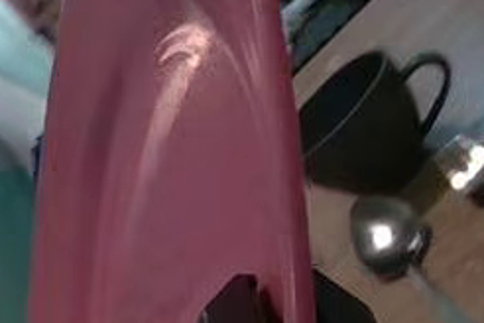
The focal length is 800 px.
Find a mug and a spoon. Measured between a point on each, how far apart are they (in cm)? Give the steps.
Mug: at (363, 129), depth ≈ 44.8 cm
Spoon: at (388, 231), depth ≈ 42.2 cm
Difference in the image plane ≈ 5.7 cm
Depth difference = 44.8 − 42.2 = 2.6 cm
Straight-line distance = √(difference in the image plane² + depth difference²) = √(5.7² + 2.6²) = 6.3 cm
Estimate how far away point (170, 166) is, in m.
0.173
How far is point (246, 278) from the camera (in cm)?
10.6
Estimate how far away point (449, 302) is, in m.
0.364
